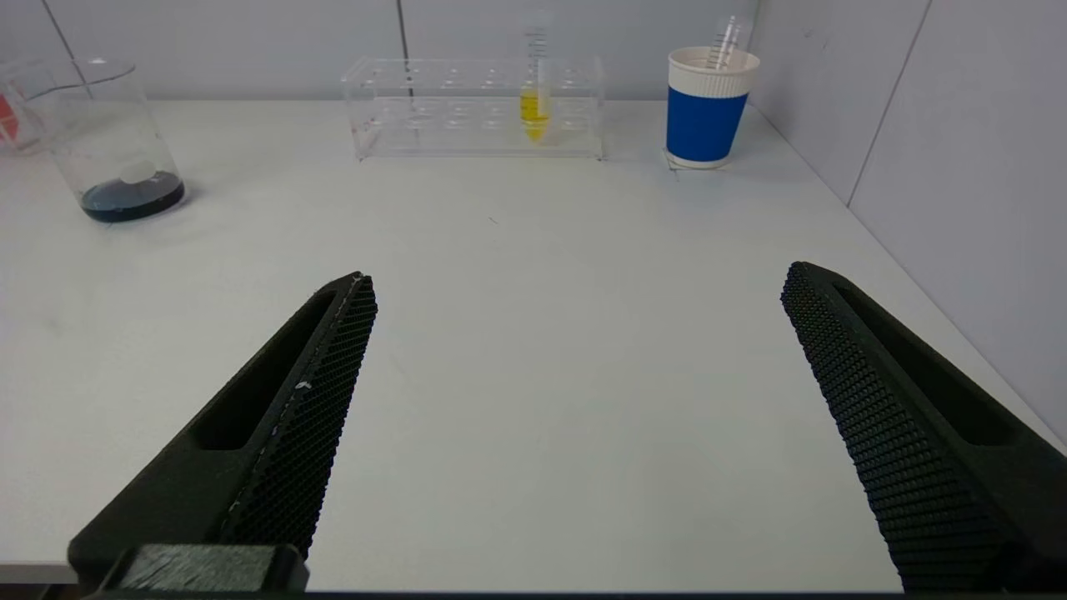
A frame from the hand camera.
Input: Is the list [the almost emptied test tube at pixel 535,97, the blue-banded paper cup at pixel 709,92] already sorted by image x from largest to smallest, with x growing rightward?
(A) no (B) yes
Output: (A)
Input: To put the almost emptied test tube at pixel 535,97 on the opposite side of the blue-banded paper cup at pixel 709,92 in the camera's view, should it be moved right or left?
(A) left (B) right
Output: (B)
